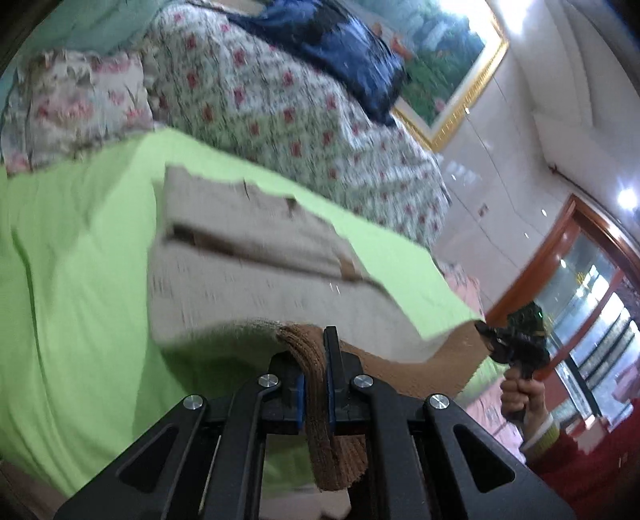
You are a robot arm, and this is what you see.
What is the true 3D distance from the surface at (378, 109) to the surface at (228, 79) in inches?
=> 20 inches
Please estimate how far the surface at (243, 402) lies from the surface at (223, 323). (in inches)
=> 8 inches
Check whether the surface at (223, 323) lies at a greater depth than the surface at (378, 109).
=> no
Report the depth value at the surface at (437, 128). (in inches)
=> 39 inches
Distance, the surface at (437, 128) to the surface at (315, 288) in inches?
=> 44 inches
distance from camera to the surface at (228, 79) in inches?
=> 18 inches
